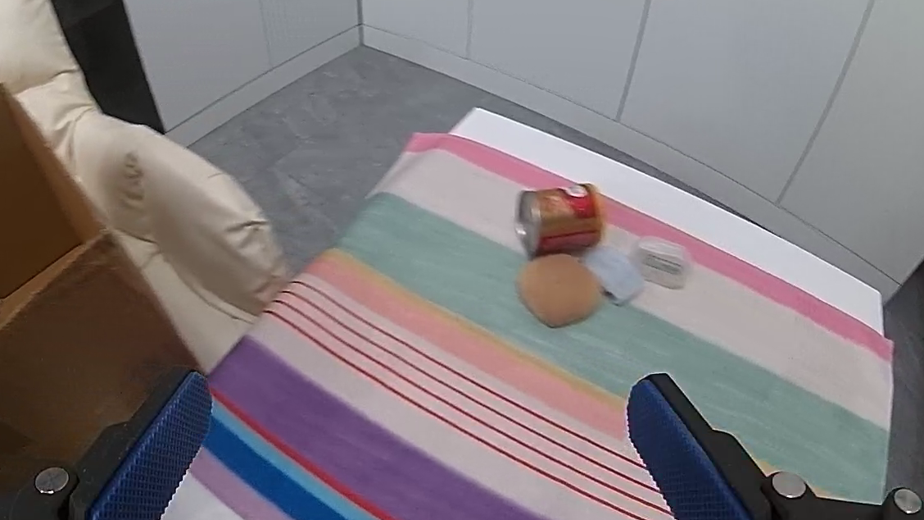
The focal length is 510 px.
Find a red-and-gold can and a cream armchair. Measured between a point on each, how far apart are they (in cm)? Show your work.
Red-and-gold can: pixel (566, 217), depth ≈ 39.2 cm
Cream armchair: pixel (192, 232), depth ≈ 40.6 cm
Offset in the image plane ≈ 31.3 cm
Depth offset = 40.6 - 39.2 = 1.4 cm
Distance = sqrt(offset in the image plane^2 + depth offset^2) = sqrt(31.3^2 + 1.4^2) = 31.3 cm
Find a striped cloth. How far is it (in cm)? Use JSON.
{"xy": [434, 447], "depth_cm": 31.5}
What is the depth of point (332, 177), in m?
1.176
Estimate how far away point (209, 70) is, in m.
1.206
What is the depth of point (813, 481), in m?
0.266
